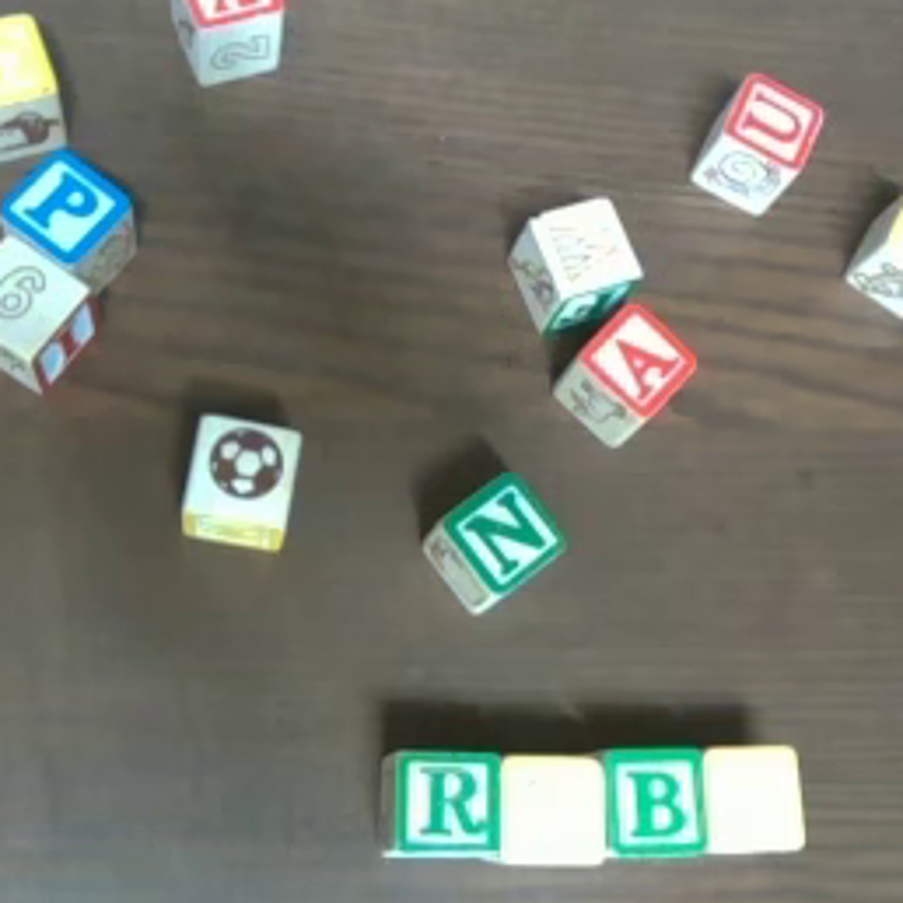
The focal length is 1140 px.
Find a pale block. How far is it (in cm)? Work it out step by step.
Location: (554, 785)
Edge pixels: (554, 757), (554, 866)
Apparent size = 866 - 757 = 109 px
Real size: about 3.0 cm
Depth = focal length * real size / apparent size = 1140 * 3.0 / 109 = 31.4 cm
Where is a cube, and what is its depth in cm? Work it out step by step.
Location: (764, 134)
Edge pixels: (716, 122), (801, 170)
Apparent size = sqrt((801 - 716)^2 + (170 - 122)^2) = 98 px
Real size: about 3.3 cm
Depth = focal length * real size / apparent size = 1140 * 3.3 / 98 = 38.4 cm
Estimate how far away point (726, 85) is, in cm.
42.7
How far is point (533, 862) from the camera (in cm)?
31.9
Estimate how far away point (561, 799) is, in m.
0.321
